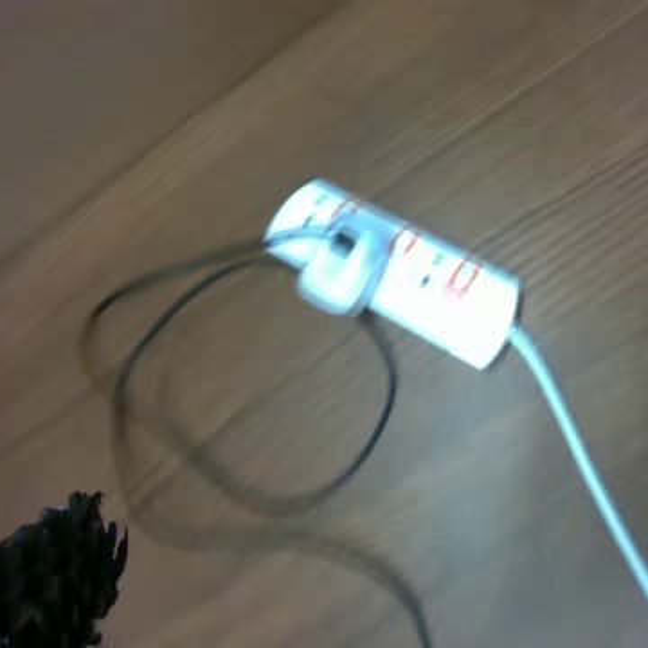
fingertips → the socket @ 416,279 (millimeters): 344
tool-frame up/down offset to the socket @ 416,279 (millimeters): down 80
